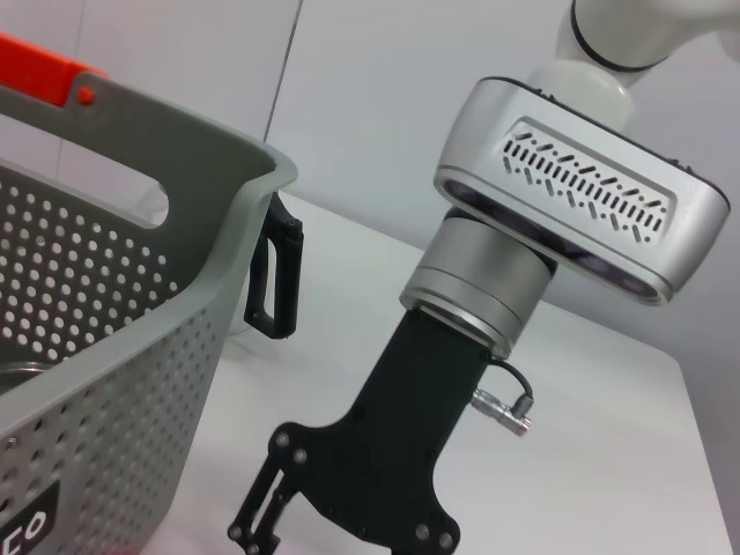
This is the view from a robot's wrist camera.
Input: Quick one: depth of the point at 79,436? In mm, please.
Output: approximately 211 mm
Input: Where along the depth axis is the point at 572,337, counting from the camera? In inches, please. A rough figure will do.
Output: approximately 32 in
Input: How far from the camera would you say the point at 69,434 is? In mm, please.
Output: approximately 205 mm
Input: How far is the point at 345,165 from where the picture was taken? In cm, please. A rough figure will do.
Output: approximately 93 cm
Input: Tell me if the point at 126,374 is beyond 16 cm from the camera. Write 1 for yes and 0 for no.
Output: 1
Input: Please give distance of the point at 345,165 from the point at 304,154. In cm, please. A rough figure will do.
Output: approximately 6 cm
